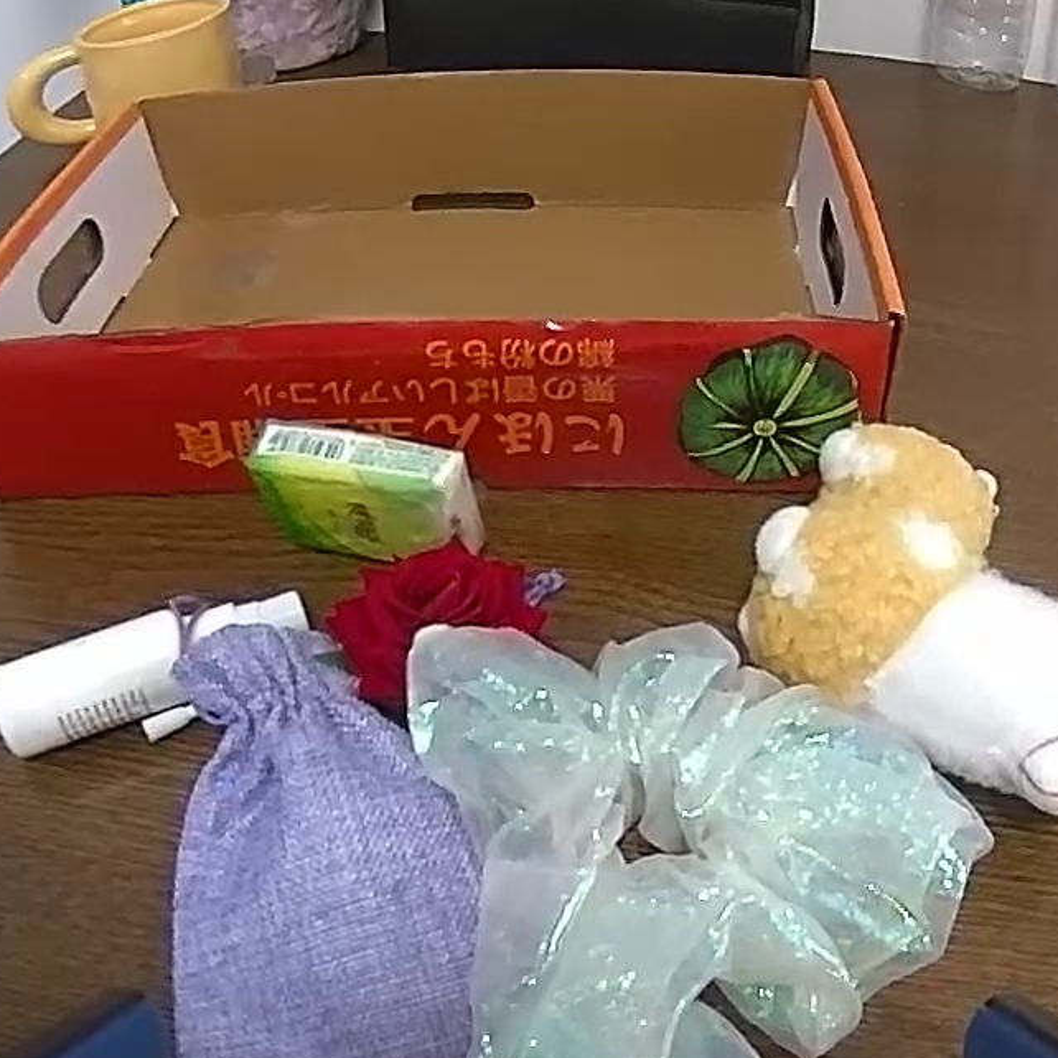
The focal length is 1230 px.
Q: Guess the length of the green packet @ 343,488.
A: ~7.3 cm
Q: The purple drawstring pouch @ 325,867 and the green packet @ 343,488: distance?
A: ~12.5 cm
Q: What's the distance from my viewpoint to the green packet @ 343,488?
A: ~35.8 cm
